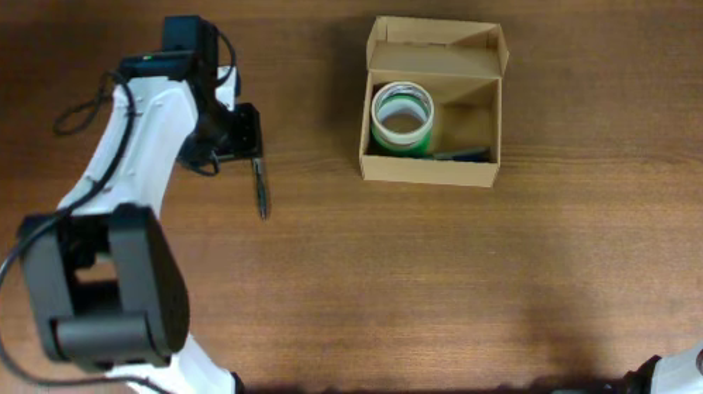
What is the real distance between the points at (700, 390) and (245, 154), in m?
0.564
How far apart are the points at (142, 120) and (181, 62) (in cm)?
8.9
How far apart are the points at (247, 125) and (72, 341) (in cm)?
37.0
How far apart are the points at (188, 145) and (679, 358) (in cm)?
60.4
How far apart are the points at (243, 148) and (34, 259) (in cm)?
34.9
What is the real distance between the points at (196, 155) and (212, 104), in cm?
13.7
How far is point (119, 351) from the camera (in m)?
0.470
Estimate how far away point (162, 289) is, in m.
0.471
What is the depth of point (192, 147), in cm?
78.8
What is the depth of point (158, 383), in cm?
53.6
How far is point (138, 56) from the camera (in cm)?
63.0
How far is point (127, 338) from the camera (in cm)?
46.7
